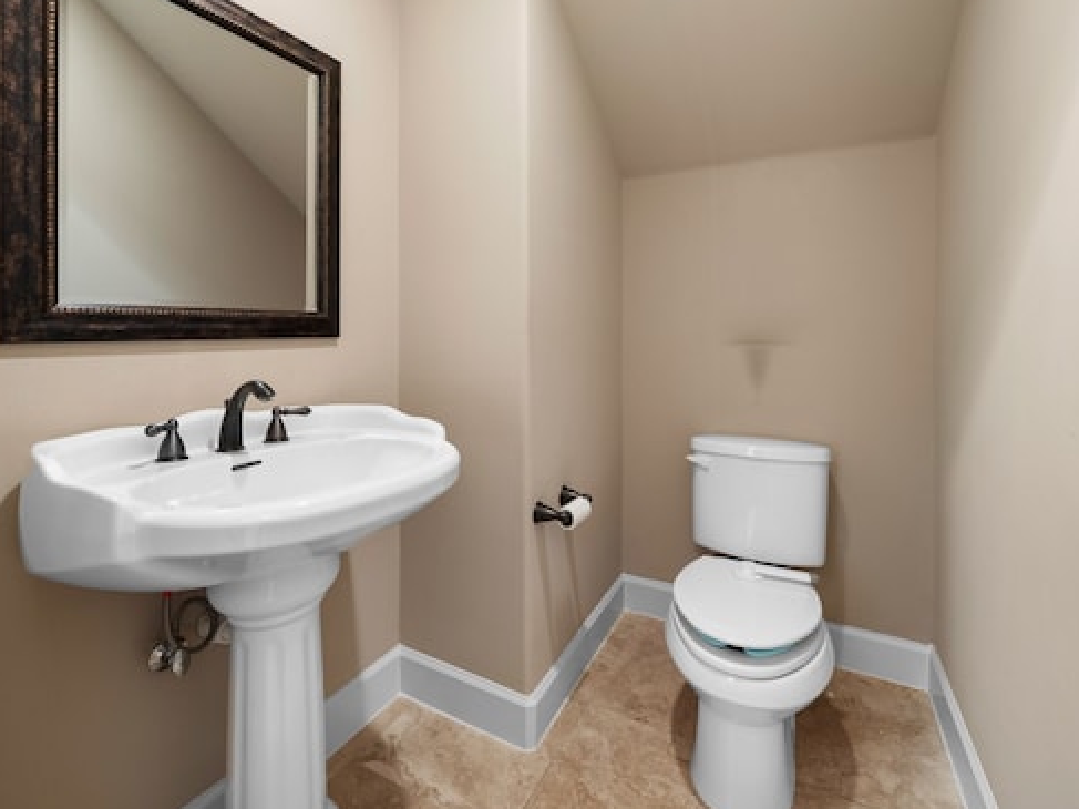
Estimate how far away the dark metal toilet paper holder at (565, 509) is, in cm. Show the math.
Edge pixels: (533, 507), (592, 507)
Actual span ≈ 15.7 cm
Apparent span = 592 - 533 = 59 px
Focal length ≈ 500 px
Distance = focal length * actual span / apparent span = 500 * 15.7 / 59 = 133.1 cm
